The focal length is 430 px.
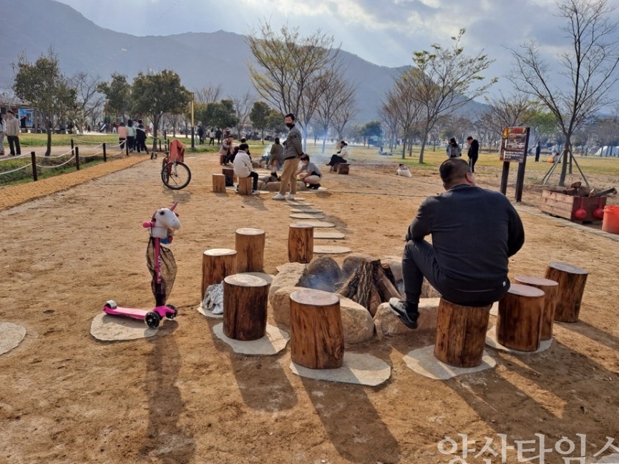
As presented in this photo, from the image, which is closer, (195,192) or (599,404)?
(599,404)

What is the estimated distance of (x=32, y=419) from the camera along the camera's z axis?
2368mm

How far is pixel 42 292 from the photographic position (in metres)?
4.28

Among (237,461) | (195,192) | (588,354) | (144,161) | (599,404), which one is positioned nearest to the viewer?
(237,461)

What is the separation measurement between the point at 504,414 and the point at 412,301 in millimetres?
1104

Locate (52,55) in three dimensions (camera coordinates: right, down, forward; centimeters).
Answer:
(-1378, -948, 2313)

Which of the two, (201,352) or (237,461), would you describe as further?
(201,352)

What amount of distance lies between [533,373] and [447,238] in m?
1.25

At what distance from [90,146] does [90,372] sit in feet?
79.5

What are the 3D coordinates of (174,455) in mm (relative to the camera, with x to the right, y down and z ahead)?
(-683, 1127, 2137)

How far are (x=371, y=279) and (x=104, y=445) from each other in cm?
271

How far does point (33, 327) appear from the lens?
11.5 ft

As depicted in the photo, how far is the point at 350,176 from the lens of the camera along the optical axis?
18207 millimetres

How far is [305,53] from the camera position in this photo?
86.7 ft

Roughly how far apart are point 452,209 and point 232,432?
1.98 meters

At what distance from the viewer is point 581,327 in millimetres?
4063

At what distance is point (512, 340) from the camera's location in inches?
138

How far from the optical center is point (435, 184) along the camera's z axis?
16991 millimetres

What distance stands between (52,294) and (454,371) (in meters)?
3.80

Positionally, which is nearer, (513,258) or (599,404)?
(599,404)

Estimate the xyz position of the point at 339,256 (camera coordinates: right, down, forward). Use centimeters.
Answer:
(41, 34, 587)

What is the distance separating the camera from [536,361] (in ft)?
11.0

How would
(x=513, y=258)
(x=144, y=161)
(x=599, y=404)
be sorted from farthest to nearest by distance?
(x=144, y=161) → (x=513, y=258) → (x=599, y=404)
